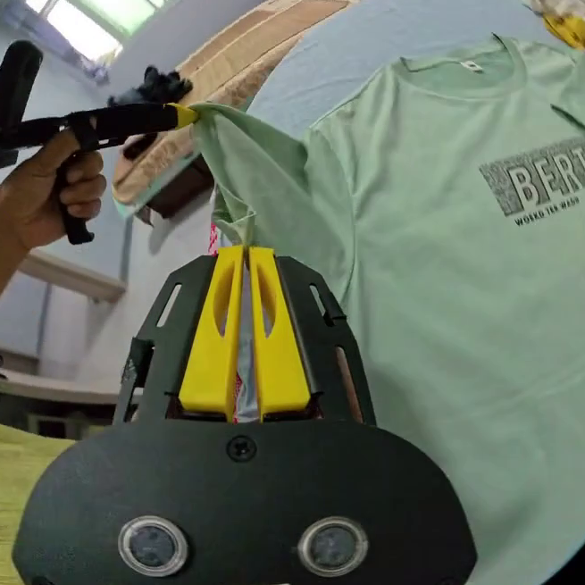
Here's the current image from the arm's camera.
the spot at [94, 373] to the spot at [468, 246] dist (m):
3.09
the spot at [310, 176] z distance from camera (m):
0.33
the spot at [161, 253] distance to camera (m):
2.06
